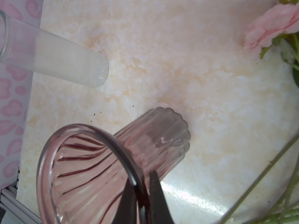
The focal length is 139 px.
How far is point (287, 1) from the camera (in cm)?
20.4
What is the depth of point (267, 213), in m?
0.224
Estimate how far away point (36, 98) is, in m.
0.455
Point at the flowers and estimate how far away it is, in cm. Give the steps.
Position in the image: (278, 24)
Edge pixels: (269, 9), (283, 33)
Span in the image = sqrt((283 - 269)^2 + (33 - 9)^2) = 28 px
Actual span ≈ 3.7 cm
Depth = focal length * actual span / span in the image = 139 * 3.7 / 28 = 18.4 cm
